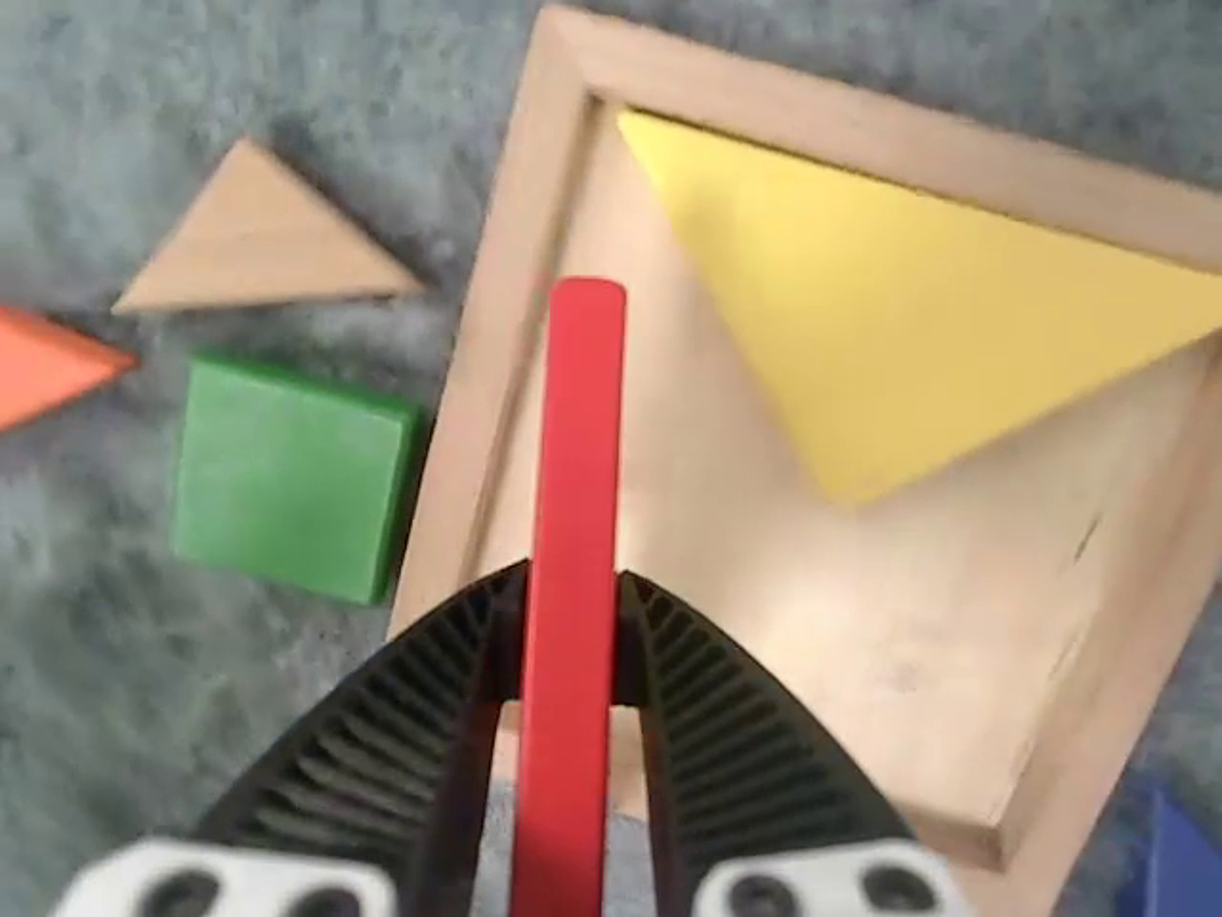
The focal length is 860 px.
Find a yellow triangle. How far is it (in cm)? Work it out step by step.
Location: (900, 318)
Edge pixels: (842, 499), (927, 196)
Apparent size = sqrt((927 - 842)**2 + (499 - 196)**2) = 315 px
Real size ~ 4.8 cm
Depth = focal length * real size / apparent size = 860 * 4.8 / 315 = 13.1 cm
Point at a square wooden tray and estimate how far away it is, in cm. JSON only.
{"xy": [499, 325], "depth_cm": 14.3}
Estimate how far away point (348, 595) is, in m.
0.149
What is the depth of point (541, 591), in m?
0.100
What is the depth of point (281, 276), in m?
0.137
